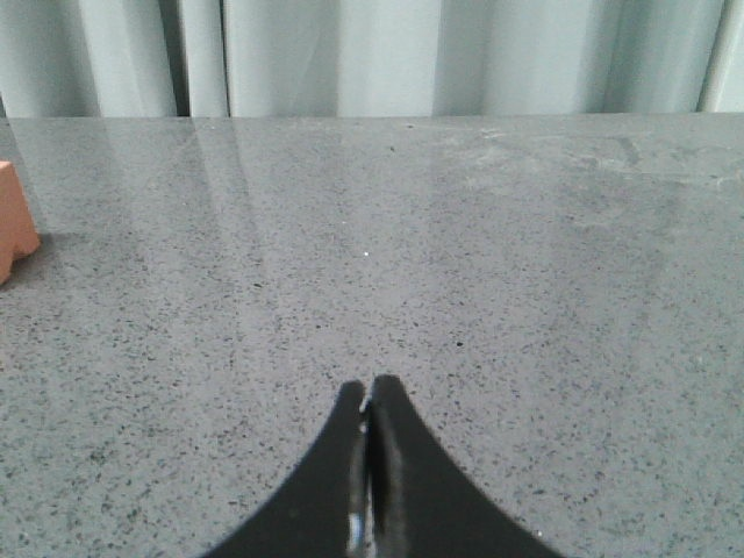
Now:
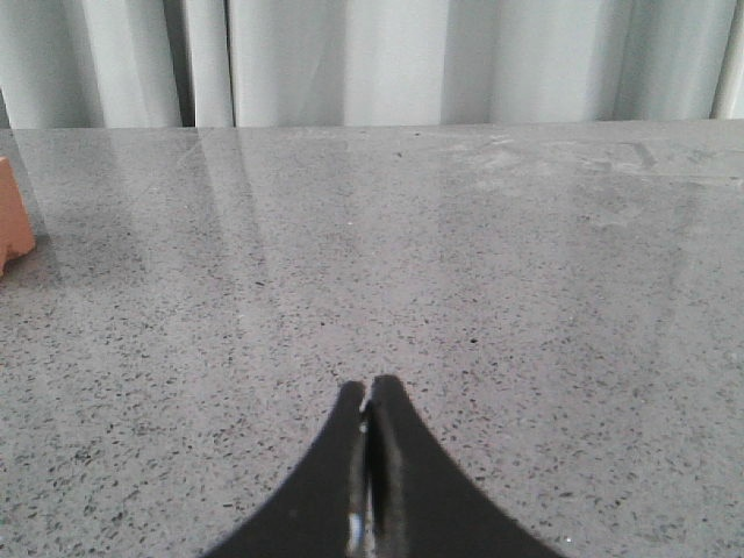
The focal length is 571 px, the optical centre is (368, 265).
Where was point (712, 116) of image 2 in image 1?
[698, 109]
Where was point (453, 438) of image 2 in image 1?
[438, 439]
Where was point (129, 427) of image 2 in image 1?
[139, 428]
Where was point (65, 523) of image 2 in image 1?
[85, 520]
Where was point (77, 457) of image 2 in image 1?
[92, 457]
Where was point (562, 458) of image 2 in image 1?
[536, 458]
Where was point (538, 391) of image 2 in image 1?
[518, 393]
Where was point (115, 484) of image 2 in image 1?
[129, 483]
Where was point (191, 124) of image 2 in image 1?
[186, 114]
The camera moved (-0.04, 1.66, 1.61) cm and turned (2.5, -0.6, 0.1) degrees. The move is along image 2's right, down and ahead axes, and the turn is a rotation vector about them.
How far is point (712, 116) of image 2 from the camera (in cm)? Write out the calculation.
Match in image 1: (698, 109)
Lens distortion: small
With the camera's turn undone = (698, 109) rotated by (-2.5, 0.6, -0.1) degrees = (702, 134)
Disparity in y = 134 - 116 = 18 px
Pixels from centre = 134 - 265 = -131 px
Depth = (focal length * move down - pixels from centre * move ahead) / disparity = (571 * 1.66 - (-131) * 1.61) / 18 = (947.86 - (-210.91)) / 18 = 1158.77 / 18 = 64.4 cm
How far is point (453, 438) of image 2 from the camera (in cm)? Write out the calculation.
Match in image 1: (438, 439)
Lens distortion: small
With the camera's turn undone = (438, 439) rotated by (-2.5, 0.6, -0.1) degrees = (445, 467)
Disparity in y = 467 - 438 = 29 px
Pixels from centre = 467 - 265 = 202 px
Depth = (focal length * move down - pixels from centre * move ahead) / disparity = (571 * 1.66 - 202 * 1.61) / 29 = (947.86 - 325.22) / 29 = 622.64 / 29 = 21.5 cm
